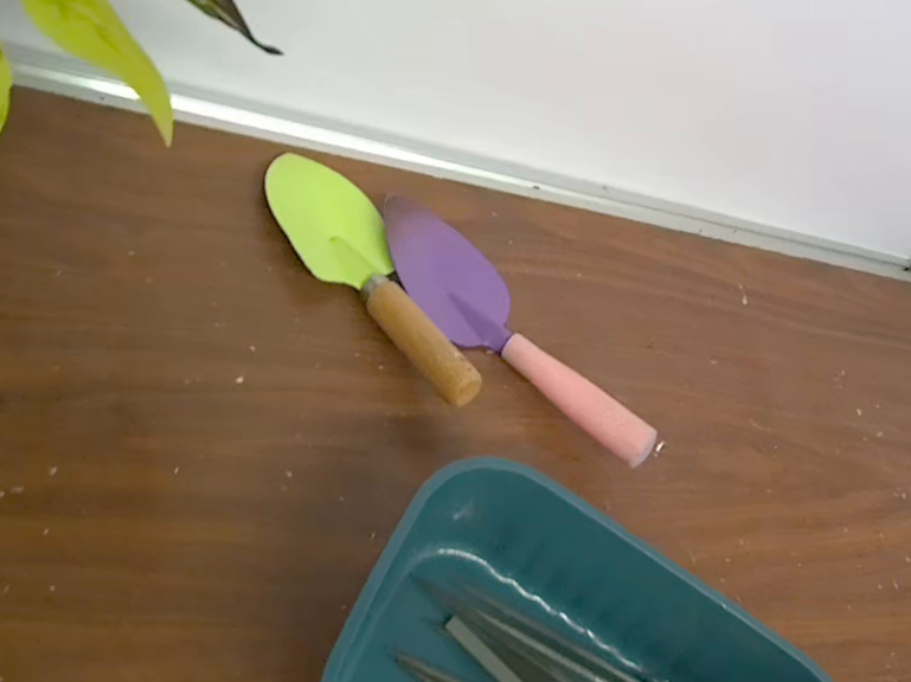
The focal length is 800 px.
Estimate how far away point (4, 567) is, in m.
0.310
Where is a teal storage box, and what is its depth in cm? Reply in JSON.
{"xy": [495, 528], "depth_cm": 38.6}
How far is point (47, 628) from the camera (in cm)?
30.5
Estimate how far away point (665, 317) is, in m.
0.592
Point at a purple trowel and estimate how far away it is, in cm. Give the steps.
Position in the image: (455, 287)
Endpoints: (384, 212), (632, 466)
Apparent size = sqrt((632 - 384)^2 + (466 - 212)^2) = 355 px
True size ≈ 20.7 cm
Distance = focal length * true size / apparent size = 800 * 20.7 / 355 = 46.6 cm
